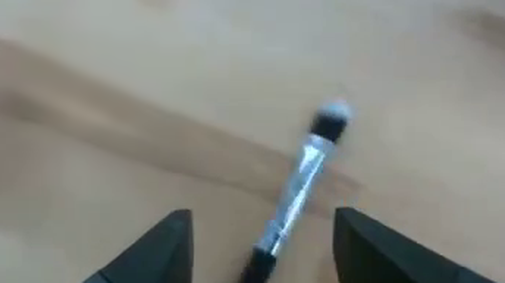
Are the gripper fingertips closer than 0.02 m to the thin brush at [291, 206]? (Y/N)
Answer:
N
